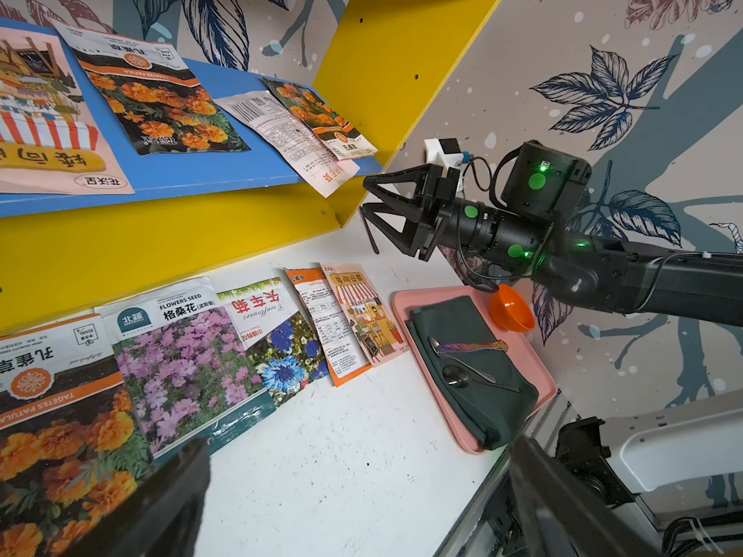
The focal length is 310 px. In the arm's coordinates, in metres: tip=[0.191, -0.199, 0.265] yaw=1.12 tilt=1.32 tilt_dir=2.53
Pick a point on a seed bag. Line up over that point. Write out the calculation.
Seed bag: at (291, 139)
Where the gripper would land: (189, 553)
Offset right in the picture ≈ -0.041 m (measured in the arm's xy plane; from this camera angle, the point appears right of the landing spot)
Offset up in the picture ≈ 0.365 m
Picture right, in the arm's axes = (cos(yaw), sin(yaw)) = (cos(1.12), sin(1.12)) = (0.436, 0.900)
Picture up, in the arm's axes = (-sin(yaw), cos(yaw)) = (-0.900, 0.436)
Move = offset right × picture right + offset up × picture up = -0.041 × (0.436, 0.900) + 0.365 × (-0.900, 0.436) = (-0.346, 0.122) m
New position = tip + move = (0.191, -0.199) + (-0.346, 0.122) = (-0.155, -0.077) m
Length of the move = √((-0.346)² + 0.122²) = 0.367 m
Lined up already (within 0.02 m)? 0.367 ≥ 0.02, so no
